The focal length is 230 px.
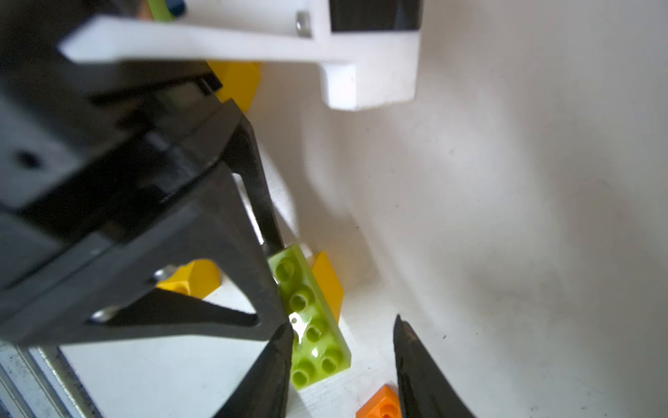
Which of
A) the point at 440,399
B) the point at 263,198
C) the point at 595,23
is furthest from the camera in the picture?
the point at 595,23

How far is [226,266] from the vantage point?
0.262 feet

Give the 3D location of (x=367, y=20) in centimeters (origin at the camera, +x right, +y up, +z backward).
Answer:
(0.8, 4.4, -6.0)

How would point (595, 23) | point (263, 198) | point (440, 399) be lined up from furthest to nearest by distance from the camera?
point (595, 23), point (263, 198), point (440, 399)

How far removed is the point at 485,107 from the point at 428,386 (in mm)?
147

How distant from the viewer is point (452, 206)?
15.2 centimetres

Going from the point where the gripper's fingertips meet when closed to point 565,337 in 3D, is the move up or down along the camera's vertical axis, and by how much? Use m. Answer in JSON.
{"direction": "down", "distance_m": 0.031}

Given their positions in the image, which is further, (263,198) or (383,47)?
(263,198)

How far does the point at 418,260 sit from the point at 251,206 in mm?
111

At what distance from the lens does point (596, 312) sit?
0.503 ft

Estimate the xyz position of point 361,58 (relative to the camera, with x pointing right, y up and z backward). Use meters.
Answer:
(0.007, 0.037, -0.063)

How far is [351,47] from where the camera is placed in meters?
0.061

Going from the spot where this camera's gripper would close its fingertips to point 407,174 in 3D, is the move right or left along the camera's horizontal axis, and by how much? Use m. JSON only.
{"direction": "right", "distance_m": 0.045}

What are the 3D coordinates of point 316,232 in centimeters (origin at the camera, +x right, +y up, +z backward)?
(-1.4, -1.6, -16.0)

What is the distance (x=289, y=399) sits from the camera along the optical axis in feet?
0.570

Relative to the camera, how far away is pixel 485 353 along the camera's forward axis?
161mm

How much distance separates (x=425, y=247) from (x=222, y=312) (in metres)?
0.123

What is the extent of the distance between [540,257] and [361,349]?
132mm

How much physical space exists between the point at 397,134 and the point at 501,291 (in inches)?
4.69

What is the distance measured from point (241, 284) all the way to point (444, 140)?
13.7 centimetres

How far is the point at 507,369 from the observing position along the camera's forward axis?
16.1 centimetres

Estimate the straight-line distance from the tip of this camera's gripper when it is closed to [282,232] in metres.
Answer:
0.083

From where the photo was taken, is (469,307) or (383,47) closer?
(383,47)

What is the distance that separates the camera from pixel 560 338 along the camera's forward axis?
15.6cm

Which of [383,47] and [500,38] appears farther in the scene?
[500,38]

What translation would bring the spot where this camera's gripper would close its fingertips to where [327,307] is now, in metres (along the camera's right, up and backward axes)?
(-0.005, 0.004, -0.020)

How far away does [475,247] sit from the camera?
154 mm
